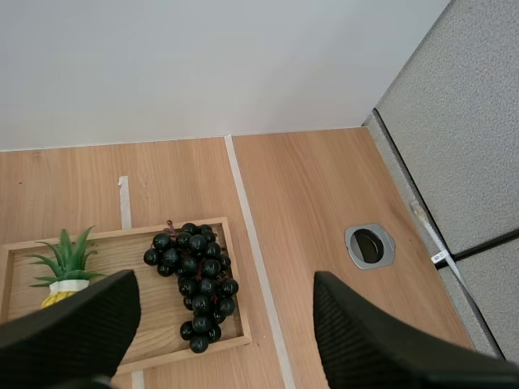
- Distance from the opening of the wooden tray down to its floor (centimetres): 1.6 cm
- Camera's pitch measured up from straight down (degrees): 31°
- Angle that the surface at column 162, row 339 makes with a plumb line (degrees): 89°
